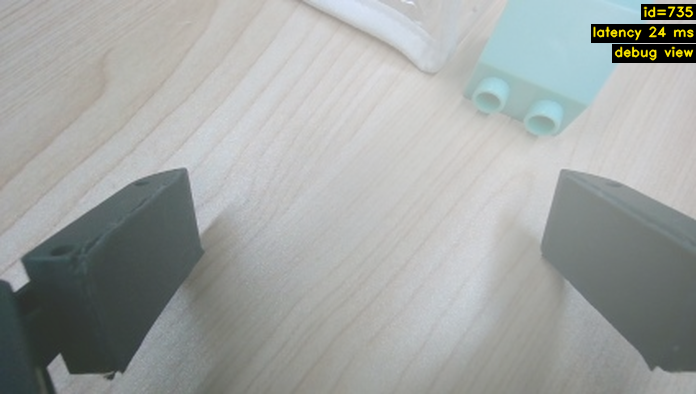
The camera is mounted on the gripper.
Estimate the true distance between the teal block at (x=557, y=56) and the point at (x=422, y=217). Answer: About 55 millimetres.
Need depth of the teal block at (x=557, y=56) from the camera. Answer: About 93 millimetres.
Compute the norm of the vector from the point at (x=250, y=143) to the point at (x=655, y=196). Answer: About 119 millimetres.
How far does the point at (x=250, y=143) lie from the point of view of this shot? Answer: About 106 millimetres.
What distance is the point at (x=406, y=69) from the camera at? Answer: About 118 millimetres.
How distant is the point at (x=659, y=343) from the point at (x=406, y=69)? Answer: About 94 millimetres.
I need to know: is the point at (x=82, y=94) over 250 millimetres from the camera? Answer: No.
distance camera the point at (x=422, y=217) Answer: About 99 millimetres.
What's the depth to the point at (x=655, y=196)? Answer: About 102 millimetres.
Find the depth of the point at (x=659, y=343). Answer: About 60 millimetres.
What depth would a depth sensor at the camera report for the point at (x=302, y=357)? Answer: About 85 millimetres.
